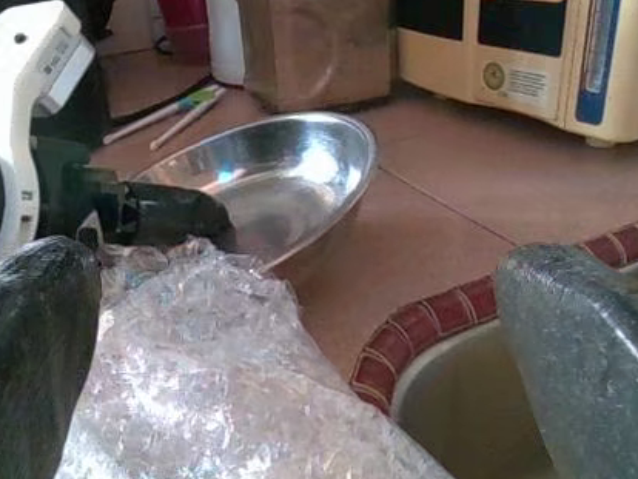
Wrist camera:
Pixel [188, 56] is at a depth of 73.0 cm.
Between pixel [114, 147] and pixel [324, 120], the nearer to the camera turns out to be pixel [324, 120].
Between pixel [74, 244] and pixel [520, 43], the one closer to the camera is pixel [74, 244].
